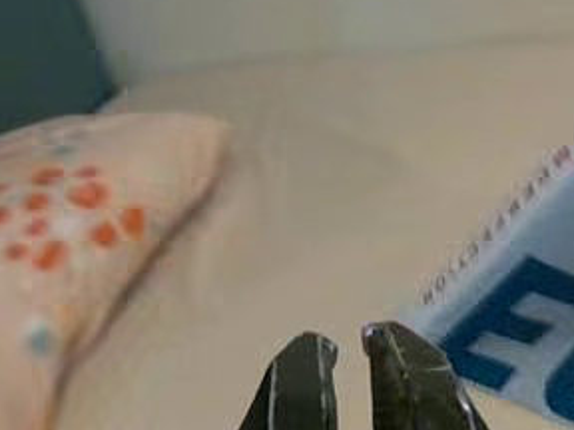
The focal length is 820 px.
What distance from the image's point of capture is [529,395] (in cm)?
23.6

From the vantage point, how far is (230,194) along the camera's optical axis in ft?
3.158

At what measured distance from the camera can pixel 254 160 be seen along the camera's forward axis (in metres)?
1.010

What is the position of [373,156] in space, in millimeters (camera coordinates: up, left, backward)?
(66, -99, -928)

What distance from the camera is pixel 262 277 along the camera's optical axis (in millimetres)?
812

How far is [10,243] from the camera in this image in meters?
0.784

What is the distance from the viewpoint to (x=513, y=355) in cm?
22.7

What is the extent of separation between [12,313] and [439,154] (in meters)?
0.474

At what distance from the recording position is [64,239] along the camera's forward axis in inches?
31.58

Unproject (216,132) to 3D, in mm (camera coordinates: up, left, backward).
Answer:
(100, 86, -991)

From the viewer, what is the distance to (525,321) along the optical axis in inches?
8.66

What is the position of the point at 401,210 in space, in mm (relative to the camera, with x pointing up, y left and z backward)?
(5, -117, -831)

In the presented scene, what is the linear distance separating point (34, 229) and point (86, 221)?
0.052 metres

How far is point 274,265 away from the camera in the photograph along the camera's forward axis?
2.696 feet

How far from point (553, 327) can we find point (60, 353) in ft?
2.024
